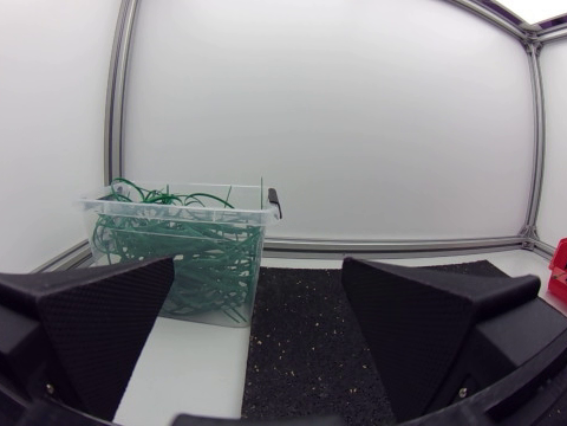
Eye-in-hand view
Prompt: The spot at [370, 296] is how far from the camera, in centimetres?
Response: 9.5 cm, roughly.

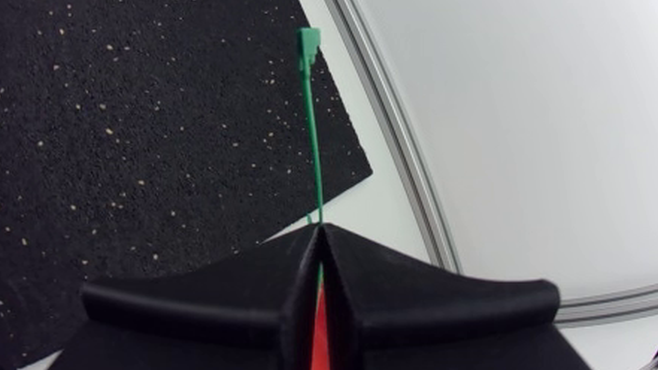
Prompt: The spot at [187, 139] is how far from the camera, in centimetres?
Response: 32.8 cm, roughly.

